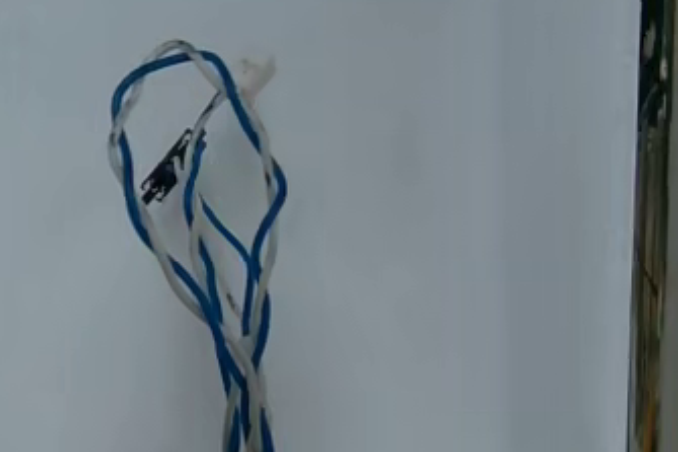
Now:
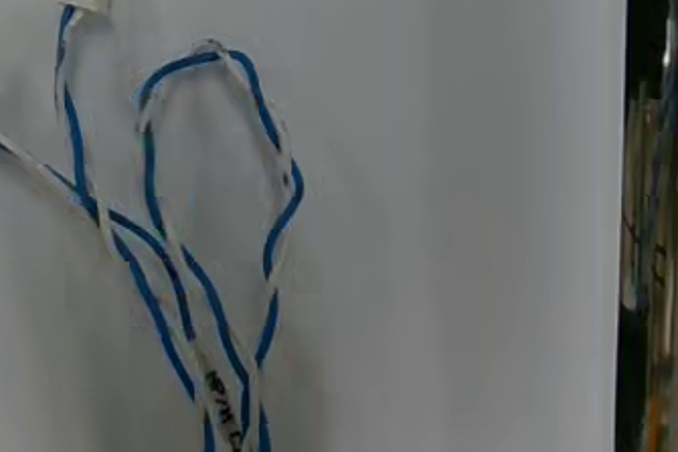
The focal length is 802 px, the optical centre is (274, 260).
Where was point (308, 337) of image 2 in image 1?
[405, 237]
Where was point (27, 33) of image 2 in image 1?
[224, 19]
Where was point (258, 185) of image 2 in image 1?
[375, 126]
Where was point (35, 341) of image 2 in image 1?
[213, 235]
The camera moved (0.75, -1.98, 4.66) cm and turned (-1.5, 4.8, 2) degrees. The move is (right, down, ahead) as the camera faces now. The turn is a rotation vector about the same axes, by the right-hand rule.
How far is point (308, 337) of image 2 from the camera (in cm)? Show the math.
Match in image 1: (405, 237)
Lens distortion: small
Without the rotation = (405, 237) rotated by (1.5, -4.8, -2) degrees = (336, 213)
Shift in y = 213 - 337 = -124 px
Pixels from centre = 213 - 260 = -47 px
Depth = (focal length * move down - pixels from centre * move ahead) / shift = (802 * (-1.98) - (-47) * 4.66) / (-124) = (-1587.96 - (-219.02)) / (-124) = -1368.94 / (-124) = 11.0 cm
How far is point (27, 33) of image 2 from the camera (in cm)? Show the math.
Match in image 1: (224, 19)
Lens distortion: small
Without the rotation = (224, 19) rotated by (1.5, -4.8, -2) degrees = (146, -3)
Shift in x = 146 - 27 = 119 px
Pixels from centre = 146 - 274 = -128 px
Depth = (focal length * move right - pixels from centre * move ahead) / shift = (802 * 0.75 - (-128) * 4.66) / 119 = (601.5 - (-596.48)) / 119 = 1197.98 / 119 = 10.1 cm
